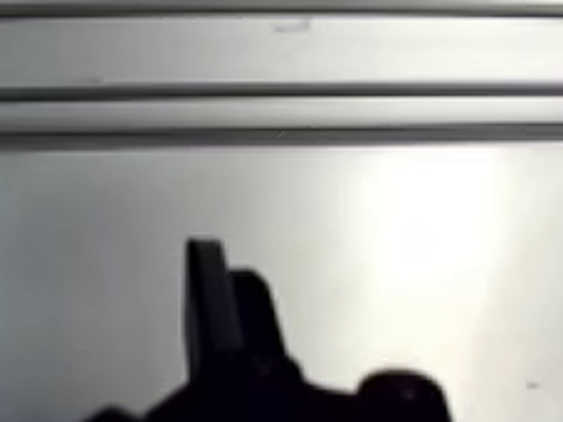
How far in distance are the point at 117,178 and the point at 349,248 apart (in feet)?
0.498

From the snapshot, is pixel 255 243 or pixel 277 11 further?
pixel 255 243

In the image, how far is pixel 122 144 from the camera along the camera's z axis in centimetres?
54.3

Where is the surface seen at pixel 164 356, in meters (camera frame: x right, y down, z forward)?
(-0.075, 0.095, 0.608)

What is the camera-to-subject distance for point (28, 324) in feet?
1.904

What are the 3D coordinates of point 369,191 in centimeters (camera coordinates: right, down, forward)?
(5.4, -1.2, 57.9)

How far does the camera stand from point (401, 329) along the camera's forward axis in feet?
2.078

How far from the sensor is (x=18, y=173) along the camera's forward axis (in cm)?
53.5

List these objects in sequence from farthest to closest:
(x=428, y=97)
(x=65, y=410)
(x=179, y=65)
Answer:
1. (x=65, y=410)
2. (x=428, y=97)
3. (x=179, y=65)

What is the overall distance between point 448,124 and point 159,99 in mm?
179

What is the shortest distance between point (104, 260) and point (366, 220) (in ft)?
0.534

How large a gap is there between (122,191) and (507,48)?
0.250 meters

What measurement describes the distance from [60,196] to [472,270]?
0.270 metres

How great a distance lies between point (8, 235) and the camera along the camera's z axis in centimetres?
55.2

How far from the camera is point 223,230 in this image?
22.65 inches

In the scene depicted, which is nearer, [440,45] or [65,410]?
[440,45]

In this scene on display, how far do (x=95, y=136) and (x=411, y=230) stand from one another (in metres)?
0.205

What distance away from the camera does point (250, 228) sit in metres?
0.578

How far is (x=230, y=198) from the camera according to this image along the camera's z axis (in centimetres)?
56.7

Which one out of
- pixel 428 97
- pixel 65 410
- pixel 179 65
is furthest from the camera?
pixel 65 410

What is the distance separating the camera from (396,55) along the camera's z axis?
55.5 cm

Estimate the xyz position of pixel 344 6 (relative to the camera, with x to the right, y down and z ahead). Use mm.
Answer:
(38, -118, 540)
